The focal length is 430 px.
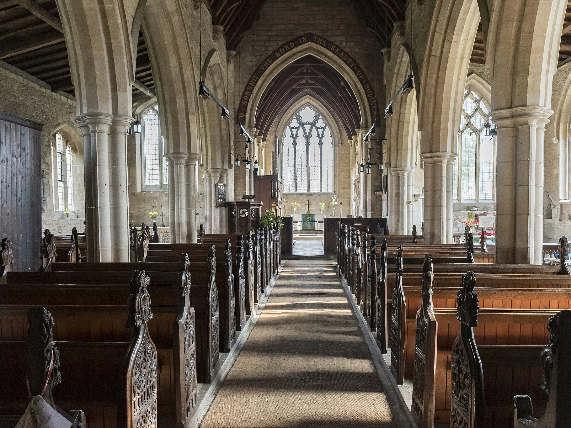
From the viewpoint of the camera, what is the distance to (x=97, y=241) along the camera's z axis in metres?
5.50

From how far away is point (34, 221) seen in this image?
14.8ft

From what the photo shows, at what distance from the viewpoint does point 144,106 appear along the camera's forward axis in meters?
16.1

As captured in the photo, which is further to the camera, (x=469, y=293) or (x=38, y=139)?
(x=38, y=139)

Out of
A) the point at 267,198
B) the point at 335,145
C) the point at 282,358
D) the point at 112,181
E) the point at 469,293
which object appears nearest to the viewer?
the point at 469,293

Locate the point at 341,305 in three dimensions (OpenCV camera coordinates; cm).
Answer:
(78, 129, 594)

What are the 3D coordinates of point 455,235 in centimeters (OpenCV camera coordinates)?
(411, 53, 1022)

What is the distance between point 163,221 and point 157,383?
14141 millimetres

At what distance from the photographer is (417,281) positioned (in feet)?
11.7

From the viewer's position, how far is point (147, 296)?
6.12 feet

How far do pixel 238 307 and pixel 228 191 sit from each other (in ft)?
31.7

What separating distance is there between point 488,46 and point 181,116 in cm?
620

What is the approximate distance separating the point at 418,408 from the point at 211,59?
1067cm

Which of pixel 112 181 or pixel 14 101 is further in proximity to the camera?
pixel 14 101

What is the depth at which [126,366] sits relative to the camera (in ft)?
5.56

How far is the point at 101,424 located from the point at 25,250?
10.1ft

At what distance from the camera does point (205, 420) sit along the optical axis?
266 cm

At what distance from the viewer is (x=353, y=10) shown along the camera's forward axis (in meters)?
13.8

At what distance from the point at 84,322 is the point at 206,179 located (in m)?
10.9

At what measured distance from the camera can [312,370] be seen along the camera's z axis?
11.4ft

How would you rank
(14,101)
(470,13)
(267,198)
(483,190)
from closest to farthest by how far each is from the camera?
(470,13) < (14,101) < (483,190) < (267,198)

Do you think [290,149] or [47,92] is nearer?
[47,92]

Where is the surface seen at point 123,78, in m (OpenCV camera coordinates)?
(-2.11, -1.77, 5.60)
